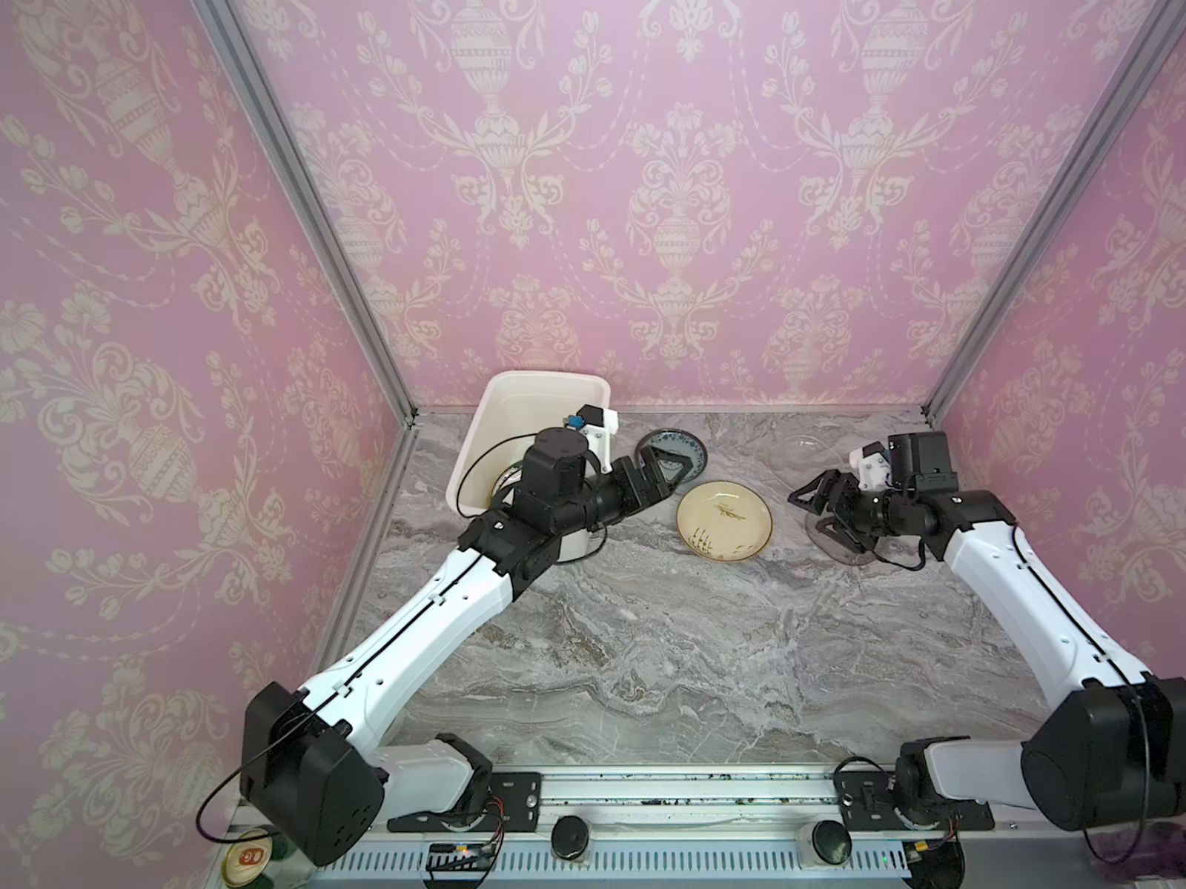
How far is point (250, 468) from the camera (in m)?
0.786
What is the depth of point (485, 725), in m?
0.823
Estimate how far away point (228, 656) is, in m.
0.754
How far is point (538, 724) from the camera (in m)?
0.822
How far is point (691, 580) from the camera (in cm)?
97.4
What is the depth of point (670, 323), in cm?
110.0
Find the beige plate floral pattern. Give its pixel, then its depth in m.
(725, 520), 1.045 m
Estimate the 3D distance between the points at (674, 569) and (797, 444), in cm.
38.6
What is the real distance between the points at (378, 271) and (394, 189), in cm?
16.7
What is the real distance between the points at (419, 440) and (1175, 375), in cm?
128.3
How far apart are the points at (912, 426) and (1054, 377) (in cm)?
31.6
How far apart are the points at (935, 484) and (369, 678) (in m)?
0.608
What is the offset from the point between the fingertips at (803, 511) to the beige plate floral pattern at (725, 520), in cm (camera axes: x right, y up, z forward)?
-8.6, -3.7, 21.5
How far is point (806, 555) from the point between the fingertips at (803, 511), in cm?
20.5
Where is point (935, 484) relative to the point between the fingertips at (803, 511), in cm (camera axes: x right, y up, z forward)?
9.6, 4.8, -19.2
